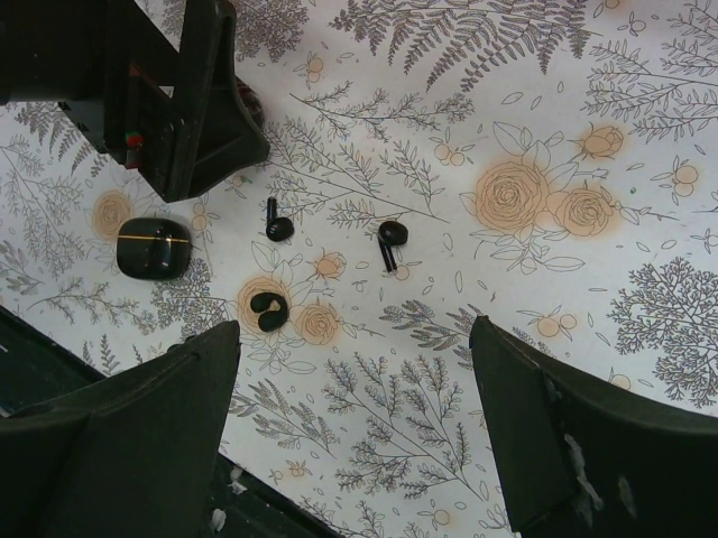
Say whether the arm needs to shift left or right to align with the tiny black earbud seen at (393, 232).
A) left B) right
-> B) right
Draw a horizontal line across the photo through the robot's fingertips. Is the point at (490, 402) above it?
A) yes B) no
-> B) no
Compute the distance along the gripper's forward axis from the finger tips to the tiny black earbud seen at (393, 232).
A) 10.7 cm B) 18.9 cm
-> A) 10.7 cm
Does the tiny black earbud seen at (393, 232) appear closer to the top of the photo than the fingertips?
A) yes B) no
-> A) yes
